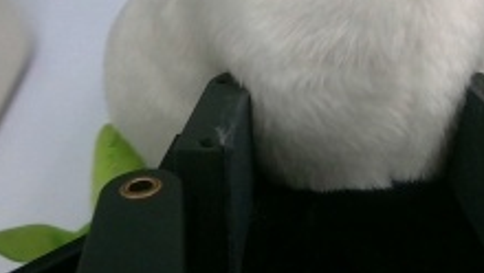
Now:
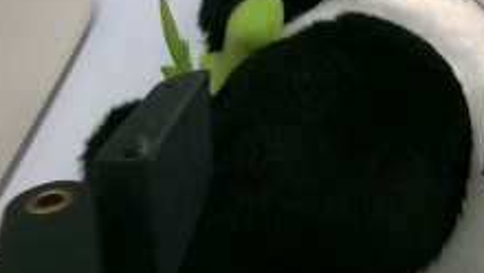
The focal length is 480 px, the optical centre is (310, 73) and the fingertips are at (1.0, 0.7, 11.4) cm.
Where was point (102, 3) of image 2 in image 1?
[40, 41]
